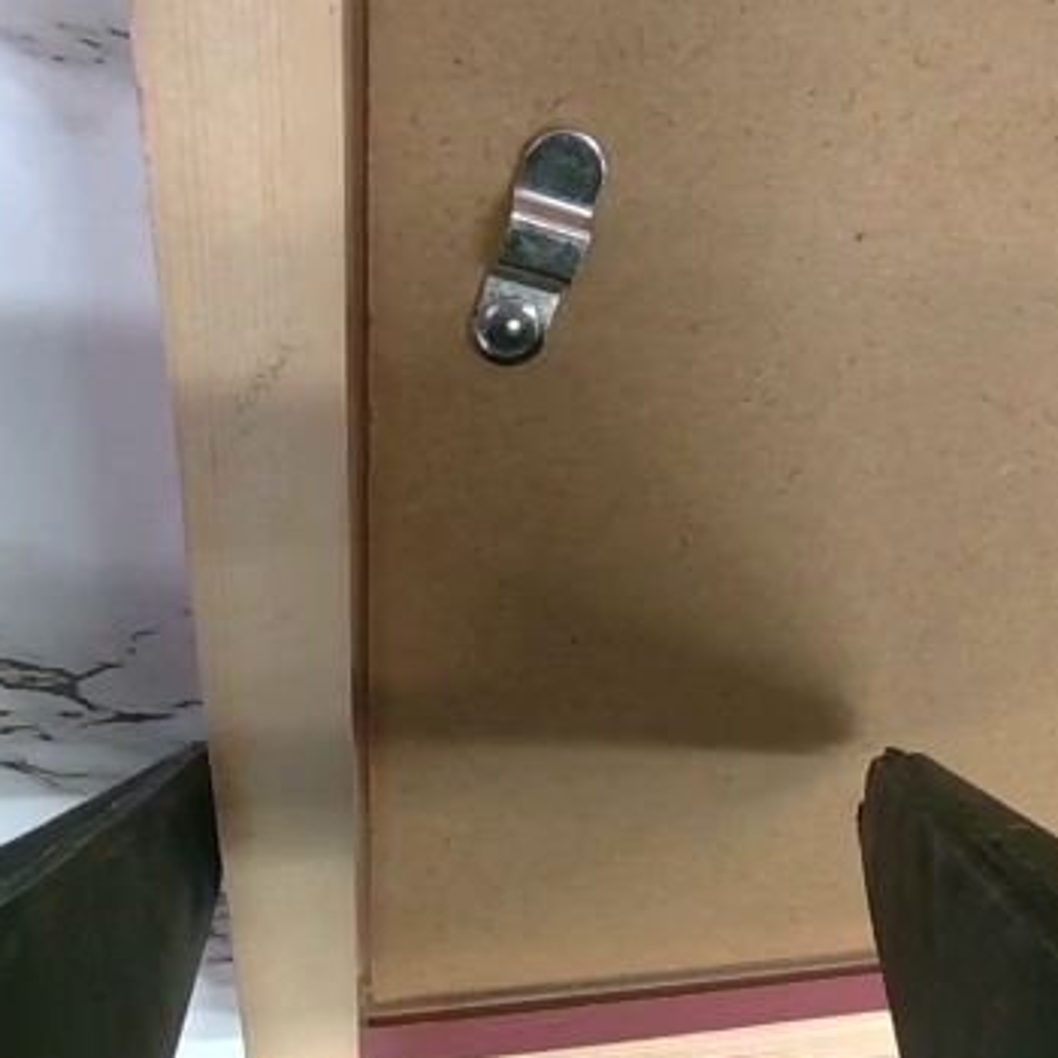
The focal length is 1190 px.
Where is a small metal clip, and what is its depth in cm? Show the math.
Position in the image: (557, 182)
Edge pixels: (504, 365), (576, 134)
Span in the image = sqrt((576 - 504)^2 + (365 - 134)^2) = 242 px
Physical span ≈ 2.5 cm
Distance = focal length * physical span / span in the image = 1190 * 2.5 / 242 = 12.3 cm
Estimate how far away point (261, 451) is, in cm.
11.8
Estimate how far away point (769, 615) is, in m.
0.155
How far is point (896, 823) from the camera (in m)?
0.135
